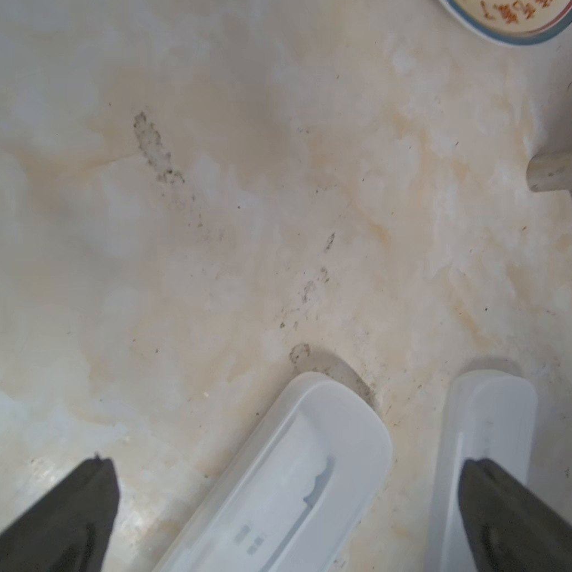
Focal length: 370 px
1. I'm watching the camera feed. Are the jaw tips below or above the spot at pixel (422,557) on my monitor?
In the shot, the jaw tips are above the spot at pixel (422,557).
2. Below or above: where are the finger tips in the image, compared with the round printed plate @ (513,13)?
The finger tips appear below the round printed plate @ (513,13) in the image.
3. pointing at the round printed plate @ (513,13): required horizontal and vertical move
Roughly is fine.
141mm right and 110mm up to line up with the round printed plate.
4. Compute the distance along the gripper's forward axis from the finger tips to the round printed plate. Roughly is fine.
Looks like 198mm.
